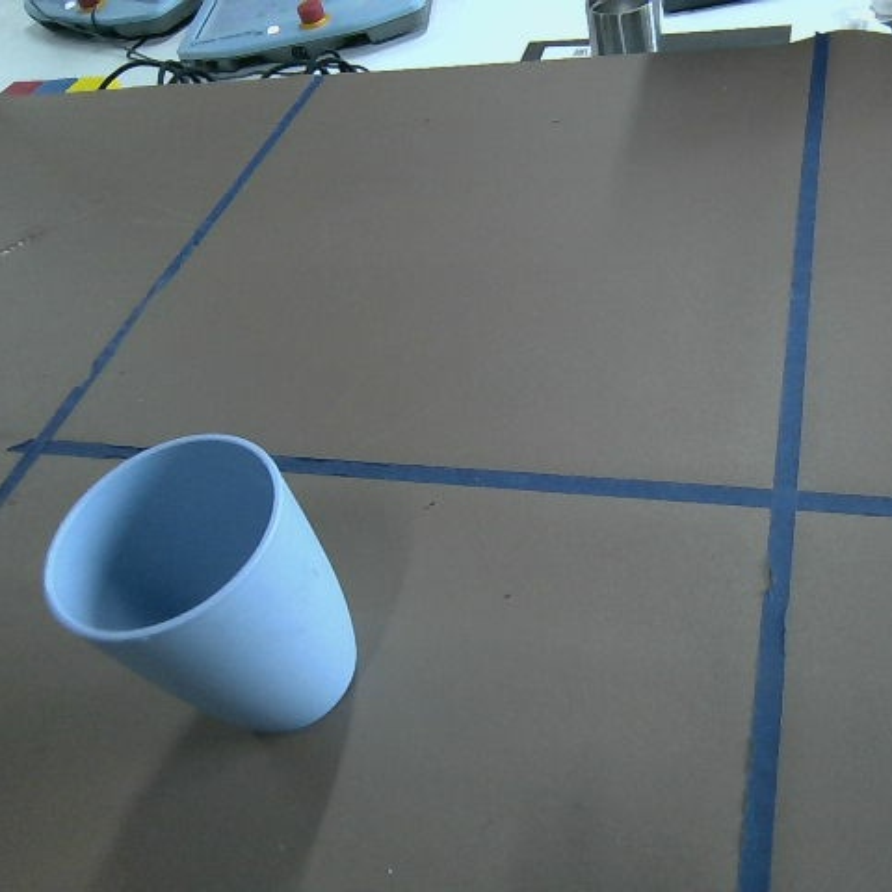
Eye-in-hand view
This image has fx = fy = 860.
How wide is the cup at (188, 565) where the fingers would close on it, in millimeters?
77
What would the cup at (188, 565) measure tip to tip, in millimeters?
116
